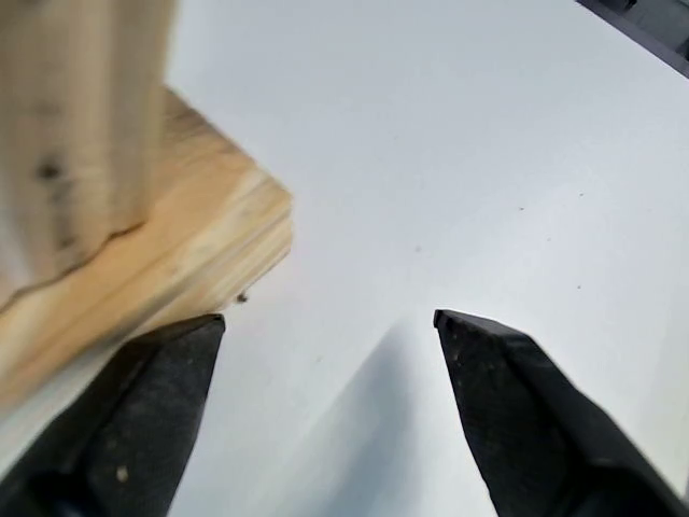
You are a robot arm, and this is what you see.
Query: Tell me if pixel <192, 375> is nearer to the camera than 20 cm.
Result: Yes.
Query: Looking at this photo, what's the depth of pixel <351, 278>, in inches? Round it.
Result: It's about 5 in away.
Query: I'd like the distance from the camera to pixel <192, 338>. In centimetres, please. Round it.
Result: Around 8 cm.
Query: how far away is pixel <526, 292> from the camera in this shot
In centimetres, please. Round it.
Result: Looks like 13 cm.
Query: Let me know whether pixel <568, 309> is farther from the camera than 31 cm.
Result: No.
